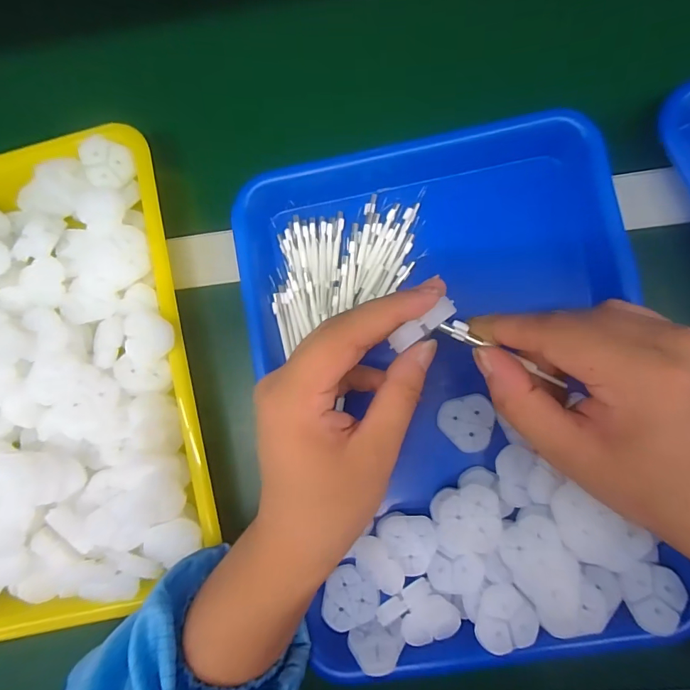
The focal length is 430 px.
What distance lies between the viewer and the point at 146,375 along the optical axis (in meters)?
0.30

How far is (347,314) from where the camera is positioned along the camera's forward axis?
0.632ft

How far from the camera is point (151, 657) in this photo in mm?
227

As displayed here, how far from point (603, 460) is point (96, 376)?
30.3 centimetres

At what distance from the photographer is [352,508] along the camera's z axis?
20.3cm

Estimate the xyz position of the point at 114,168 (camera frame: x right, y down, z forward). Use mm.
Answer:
(-166, -129, 318)

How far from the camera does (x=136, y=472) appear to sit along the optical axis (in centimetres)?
28.4

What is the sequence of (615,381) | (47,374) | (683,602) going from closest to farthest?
(615,381), (683,602), (47,374)

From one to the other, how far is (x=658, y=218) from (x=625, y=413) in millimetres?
196

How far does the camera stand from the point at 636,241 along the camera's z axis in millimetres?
304

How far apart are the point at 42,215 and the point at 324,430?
271 millimetres

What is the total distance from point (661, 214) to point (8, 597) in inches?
20.33

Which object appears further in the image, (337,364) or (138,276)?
(138,276)

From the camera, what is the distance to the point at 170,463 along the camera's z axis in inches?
11.47

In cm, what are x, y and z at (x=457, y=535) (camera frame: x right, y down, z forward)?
(7.0, 11.5, 25.8)

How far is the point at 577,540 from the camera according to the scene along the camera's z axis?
0.24m

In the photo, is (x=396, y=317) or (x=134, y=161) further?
(x=134, y=161)

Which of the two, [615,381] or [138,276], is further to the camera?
[138,276]

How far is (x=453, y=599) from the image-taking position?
27.3cm

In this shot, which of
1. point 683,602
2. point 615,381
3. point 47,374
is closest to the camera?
point 615,381

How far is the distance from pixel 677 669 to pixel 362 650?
185 mm

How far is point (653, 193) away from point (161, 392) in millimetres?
365

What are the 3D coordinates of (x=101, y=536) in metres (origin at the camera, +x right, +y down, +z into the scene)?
(-0.155, 0.122, 0.286)
